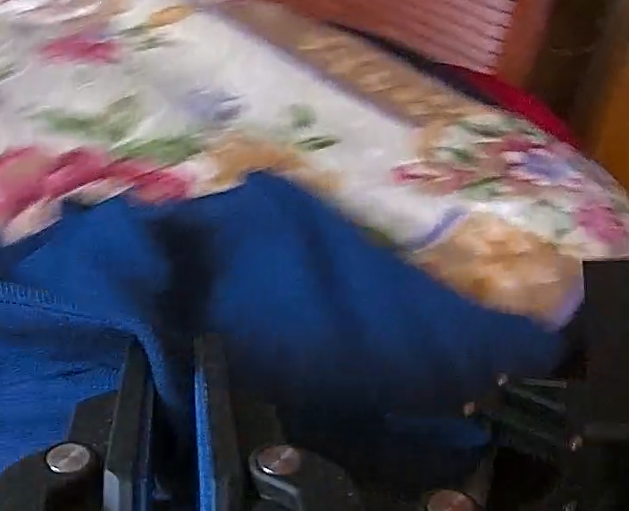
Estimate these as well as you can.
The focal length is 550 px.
| farther item, the spot at pixel [307, 152] vs the spot at pixel [188, 243] | the spot at pixel [307, 152] |
| 3D distance between the spot at pixel [610, 196] and the spot at pixel [188, 243] | 57.1 cm |
| estimated depth of the spot at pixel [188, 242] | 37.7 cm |
| the spot at pixel [610, 196] observed depth | 66.3 cm |
| true distance the spot at pixel [307, 152] to the spot at pixel [331, 101] | 12.9 cm |
